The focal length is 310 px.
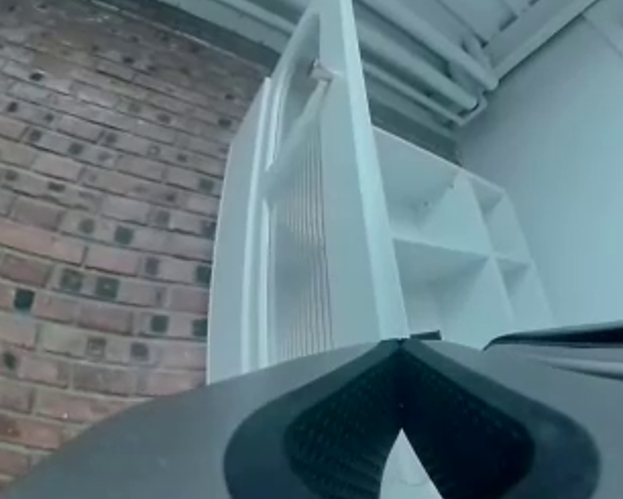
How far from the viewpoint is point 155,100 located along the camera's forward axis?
81.4cm

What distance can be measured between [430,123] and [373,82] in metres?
0.478

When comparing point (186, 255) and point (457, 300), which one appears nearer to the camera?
point (186, 255)

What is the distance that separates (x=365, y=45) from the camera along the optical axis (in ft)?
3.494

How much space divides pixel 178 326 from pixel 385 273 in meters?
0.609

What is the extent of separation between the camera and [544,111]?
1.121 meters

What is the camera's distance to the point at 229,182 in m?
0.703

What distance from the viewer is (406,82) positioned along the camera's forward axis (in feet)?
4.186

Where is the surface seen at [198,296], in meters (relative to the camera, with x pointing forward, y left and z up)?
(0.707, 0.252, -0.107)

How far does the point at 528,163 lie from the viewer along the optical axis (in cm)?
120.8

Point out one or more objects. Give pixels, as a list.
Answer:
- door [318, 202]

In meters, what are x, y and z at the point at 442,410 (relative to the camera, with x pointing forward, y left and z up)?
(0.087, -0.038, -0.052)

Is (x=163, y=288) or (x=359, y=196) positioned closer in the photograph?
(x=359, y=196)

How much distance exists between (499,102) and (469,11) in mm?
552

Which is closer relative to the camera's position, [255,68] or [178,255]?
[178,255]

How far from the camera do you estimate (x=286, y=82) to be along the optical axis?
52.2 centimetres

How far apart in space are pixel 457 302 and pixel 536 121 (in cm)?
107.8

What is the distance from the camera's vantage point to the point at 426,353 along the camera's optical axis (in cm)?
10.0
